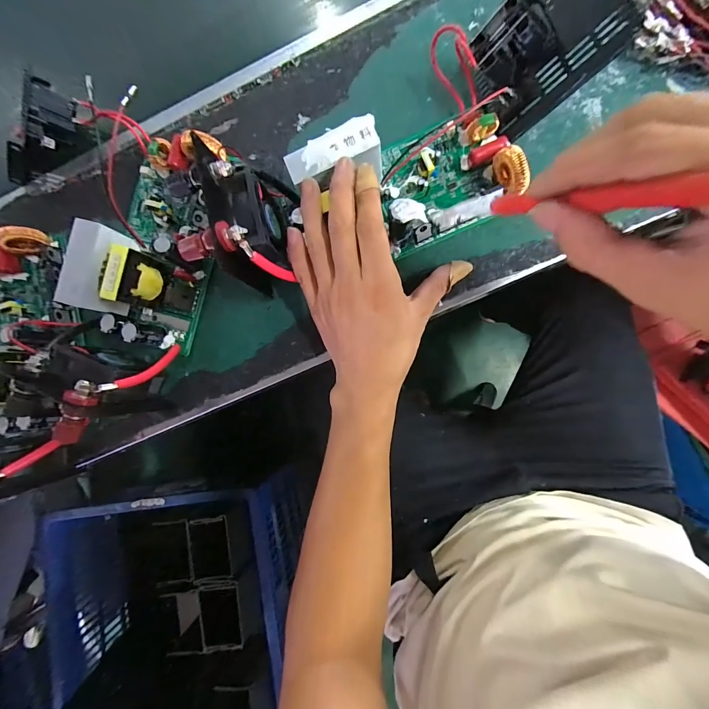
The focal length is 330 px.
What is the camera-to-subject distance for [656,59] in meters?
0.267

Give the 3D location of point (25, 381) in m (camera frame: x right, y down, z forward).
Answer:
(-0.236, 0.019, 0.239)

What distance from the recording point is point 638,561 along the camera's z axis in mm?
265

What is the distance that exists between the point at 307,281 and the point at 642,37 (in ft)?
1.074

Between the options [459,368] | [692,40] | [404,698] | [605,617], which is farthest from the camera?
[459,368]

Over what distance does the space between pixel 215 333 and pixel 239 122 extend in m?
0.201

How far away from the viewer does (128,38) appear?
1.752 ft

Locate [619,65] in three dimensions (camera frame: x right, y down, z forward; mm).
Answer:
(219, -238, 275)

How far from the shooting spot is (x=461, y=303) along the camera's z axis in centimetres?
28.6

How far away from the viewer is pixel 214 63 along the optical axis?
62.5 centimetres

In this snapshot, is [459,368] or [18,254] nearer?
[18,254]

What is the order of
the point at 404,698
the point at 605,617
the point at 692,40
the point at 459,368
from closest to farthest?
the point at 605,617
the point at 692,40
the point at 404,698
the point at 459,368

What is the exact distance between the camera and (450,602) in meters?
0.298

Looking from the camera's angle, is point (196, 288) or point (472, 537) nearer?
point (196, 288)

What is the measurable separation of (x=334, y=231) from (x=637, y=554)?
1.157ft

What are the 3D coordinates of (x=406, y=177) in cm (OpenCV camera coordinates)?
(4.5, -15.2, 28.8)

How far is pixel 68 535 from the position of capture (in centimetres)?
76.6

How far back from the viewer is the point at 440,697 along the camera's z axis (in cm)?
26.7

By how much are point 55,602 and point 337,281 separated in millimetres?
1019

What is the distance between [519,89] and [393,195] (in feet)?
0.397

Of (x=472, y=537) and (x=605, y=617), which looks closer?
(x=605, y=617)

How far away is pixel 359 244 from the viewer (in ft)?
0.768

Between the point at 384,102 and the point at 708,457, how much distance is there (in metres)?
0.866
